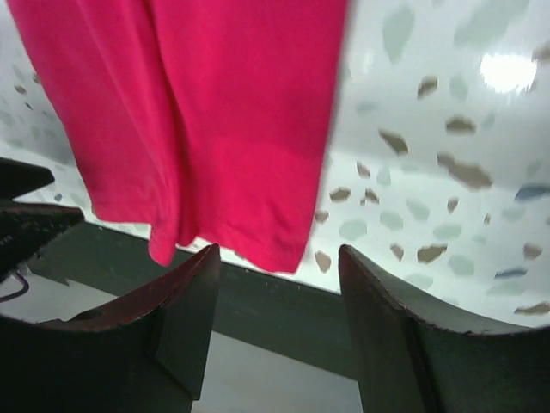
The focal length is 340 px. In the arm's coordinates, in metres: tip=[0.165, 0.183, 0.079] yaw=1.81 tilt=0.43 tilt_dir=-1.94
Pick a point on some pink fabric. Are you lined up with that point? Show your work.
Pink fabric: at (193, 103)
Where the gripper would land: (321, 176)
Offset right in the image: about -0.077 m
Offset up in the image: about 0.037 m
Image right, in the arm's axes = (cos(yaw), sin(yaw)) = (cos(1.81), sin(1.81)) = (-0.237, 0.972)
Image up, in the arm's axes = (-sin(yaw), cos(yaw)) = (-0.972, -0.237)
Move = offset right * image right + offset up * image up = -0.077 * (-0.237, 0.972) + 0.037 * (-0.972, -0.237) = (-0.018, -0.084) m
Target = tip + move = (0.165, 0.183) + (-0.018, -0.084) = (0.147, 0.099) m
Length of the move = sqrt((-0.018)^2 + (-0.084)^2) = 0.086 m
Lined up (within 0.02 m)? 0.086 >= 0.02, so no
